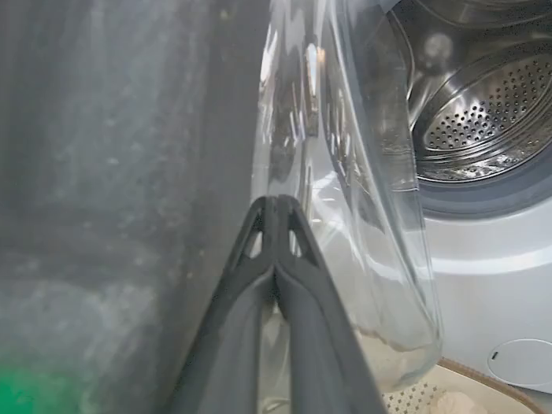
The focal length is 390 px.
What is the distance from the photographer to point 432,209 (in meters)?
0.532

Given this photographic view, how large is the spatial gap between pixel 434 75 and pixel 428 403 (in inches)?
23.56

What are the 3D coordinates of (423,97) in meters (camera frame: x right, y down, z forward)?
(0.308, -0.228, 0.787)

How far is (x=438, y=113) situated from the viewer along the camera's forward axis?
792mm

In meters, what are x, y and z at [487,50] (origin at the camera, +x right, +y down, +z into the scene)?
(0.406, -0.300, 0.705)

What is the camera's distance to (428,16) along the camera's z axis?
2.301 ft

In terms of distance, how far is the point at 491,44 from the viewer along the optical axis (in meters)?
0.696

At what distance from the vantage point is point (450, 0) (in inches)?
25.77

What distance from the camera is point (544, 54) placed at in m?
0.658

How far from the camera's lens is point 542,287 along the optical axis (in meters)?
0.520

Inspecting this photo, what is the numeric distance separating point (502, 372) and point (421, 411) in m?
0.183

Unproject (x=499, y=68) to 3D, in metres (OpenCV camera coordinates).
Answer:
(0.429, -0.265, 0.707)

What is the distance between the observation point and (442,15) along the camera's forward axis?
687 millimetres

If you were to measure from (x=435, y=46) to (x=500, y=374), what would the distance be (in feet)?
1.989

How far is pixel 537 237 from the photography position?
503mm
